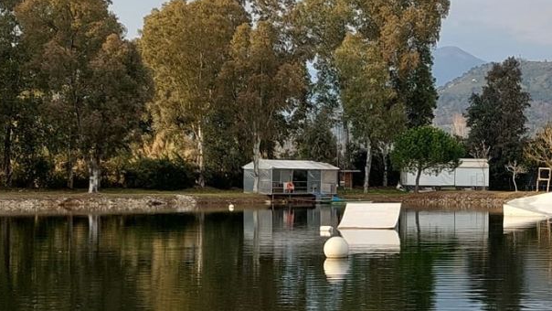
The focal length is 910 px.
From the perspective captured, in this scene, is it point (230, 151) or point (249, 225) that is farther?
point (230, 151)

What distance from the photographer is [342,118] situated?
76715 millimetres

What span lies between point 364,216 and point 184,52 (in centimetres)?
3150

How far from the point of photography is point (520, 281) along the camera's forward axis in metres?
19.1

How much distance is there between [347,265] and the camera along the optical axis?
22.5 m

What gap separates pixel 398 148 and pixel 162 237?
42199 millimetres

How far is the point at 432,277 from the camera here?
19863 millimetres

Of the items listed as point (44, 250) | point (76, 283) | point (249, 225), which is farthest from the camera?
point (249, 225)

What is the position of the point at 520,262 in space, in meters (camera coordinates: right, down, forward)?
(6.44, 2.82, 23.33)

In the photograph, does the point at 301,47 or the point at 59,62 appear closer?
the point at 59,62

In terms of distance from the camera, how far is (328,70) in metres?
78.7

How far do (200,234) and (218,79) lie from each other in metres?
33.1

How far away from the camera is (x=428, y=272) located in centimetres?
2099

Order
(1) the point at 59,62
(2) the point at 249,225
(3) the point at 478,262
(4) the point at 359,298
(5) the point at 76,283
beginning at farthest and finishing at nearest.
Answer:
(1) the point at 59,62 → (2) the point at 249,225 → (3) the point at 478,262 → (5) the point at 76,283 → (4) the point at 359,298

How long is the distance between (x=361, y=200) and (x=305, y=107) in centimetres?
1305

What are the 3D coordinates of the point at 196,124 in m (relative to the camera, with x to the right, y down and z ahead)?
(-5.93, -2.29, 70.79)

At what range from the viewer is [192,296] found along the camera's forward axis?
17087 millimetres

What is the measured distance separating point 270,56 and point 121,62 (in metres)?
10.7

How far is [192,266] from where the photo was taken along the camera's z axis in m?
22.7

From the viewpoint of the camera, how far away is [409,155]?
7221cm

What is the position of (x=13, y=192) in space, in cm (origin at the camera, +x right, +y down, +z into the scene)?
(-1656, 243, 6119)

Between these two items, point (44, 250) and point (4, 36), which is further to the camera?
point (4, 36)

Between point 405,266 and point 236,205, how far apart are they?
40.9m
